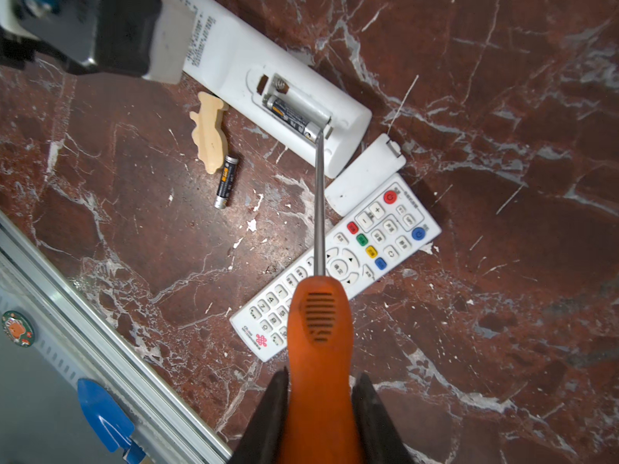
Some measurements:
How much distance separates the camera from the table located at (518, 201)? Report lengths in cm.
approx. 17.1 cm

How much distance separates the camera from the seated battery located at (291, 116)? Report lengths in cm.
approx. 17.8 cm

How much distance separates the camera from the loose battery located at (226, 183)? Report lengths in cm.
approx. 21.7 cm

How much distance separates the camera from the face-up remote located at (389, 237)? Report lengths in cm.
approx. 18.3 cm

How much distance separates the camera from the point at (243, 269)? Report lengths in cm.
approx. 24.2 cm

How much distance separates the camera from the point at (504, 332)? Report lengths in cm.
approx. 19.2 cm

